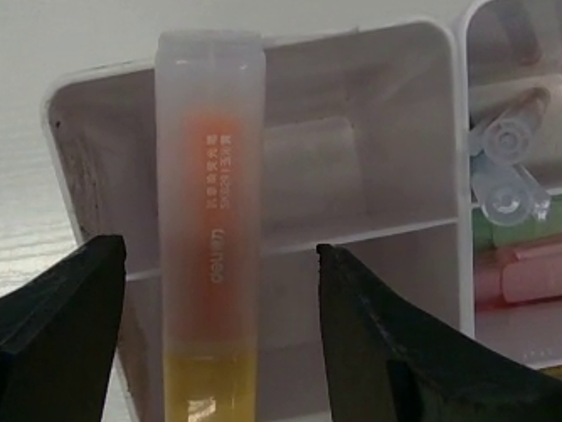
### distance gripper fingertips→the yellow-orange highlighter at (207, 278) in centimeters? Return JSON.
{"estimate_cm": 0.6}

